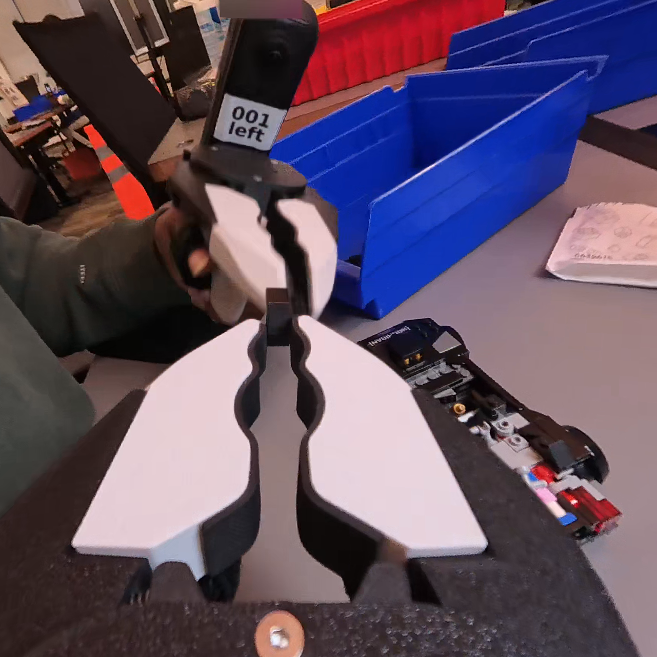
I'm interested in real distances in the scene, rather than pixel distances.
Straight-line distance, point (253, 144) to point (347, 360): 214 mm.
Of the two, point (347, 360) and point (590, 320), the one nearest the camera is point (347, 360).
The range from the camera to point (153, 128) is 1069 mm.
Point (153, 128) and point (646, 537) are 1230 mm apart.
